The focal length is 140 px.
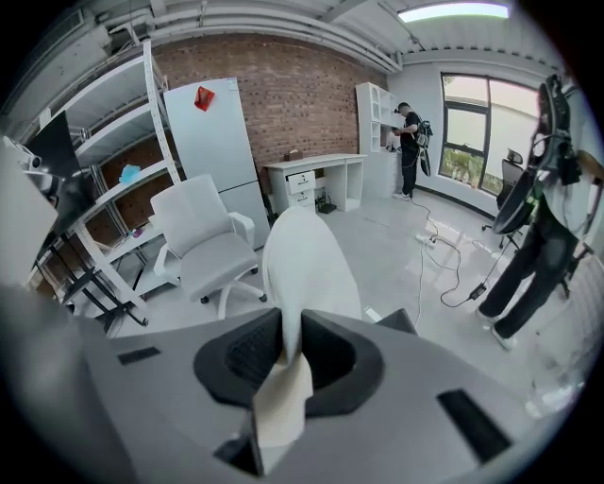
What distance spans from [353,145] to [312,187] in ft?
4.769

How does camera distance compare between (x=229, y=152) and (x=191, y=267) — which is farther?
(x=229, y=152)

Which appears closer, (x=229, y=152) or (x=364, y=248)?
(x=229, y=152)

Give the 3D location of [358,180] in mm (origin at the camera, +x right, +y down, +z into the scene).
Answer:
(860, -817, 1741)

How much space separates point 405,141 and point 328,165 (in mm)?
1424

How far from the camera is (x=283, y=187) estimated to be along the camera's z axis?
137.3 centimetres

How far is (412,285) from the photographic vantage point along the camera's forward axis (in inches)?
33.33

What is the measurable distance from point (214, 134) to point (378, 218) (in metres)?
1.872

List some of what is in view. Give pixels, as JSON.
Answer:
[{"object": "cushion", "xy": [307, 266]}]

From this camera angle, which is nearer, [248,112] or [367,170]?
[248,112]

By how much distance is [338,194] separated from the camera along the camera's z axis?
1.826 m

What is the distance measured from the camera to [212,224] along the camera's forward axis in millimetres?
942

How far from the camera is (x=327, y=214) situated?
1.883m

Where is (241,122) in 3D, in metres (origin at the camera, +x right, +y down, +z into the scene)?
(-0.386, -0.858, 0.822)

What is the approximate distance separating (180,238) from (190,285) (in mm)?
372

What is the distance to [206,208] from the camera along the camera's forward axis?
0.887m

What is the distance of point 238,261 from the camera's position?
75.6 centimetres

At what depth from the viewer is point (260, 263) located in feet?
4.224
